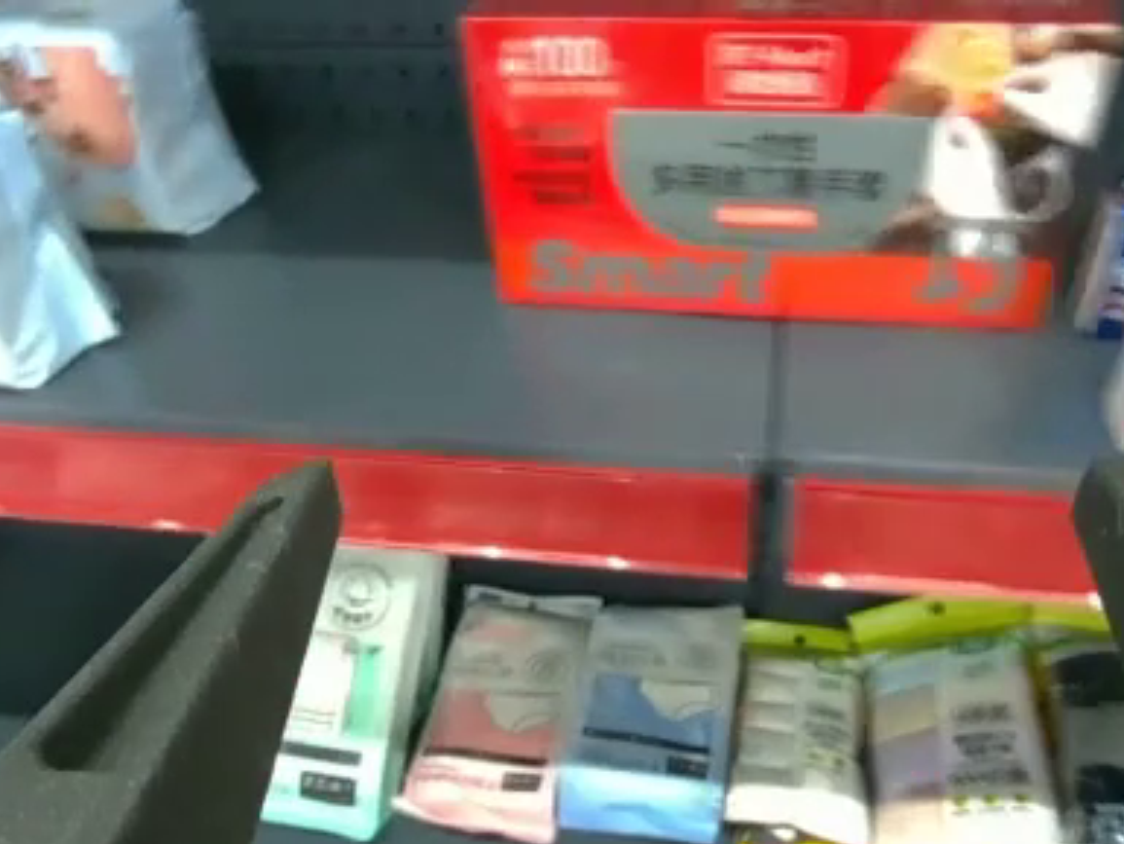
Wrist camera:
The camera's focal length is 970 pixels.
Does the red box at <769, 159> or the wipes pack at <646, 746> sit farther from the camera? The wipes pack
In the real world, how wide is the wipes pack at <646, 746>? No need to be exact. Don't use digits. Four inches
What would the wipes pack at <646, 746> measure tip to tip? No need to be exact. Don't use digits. Seven inches
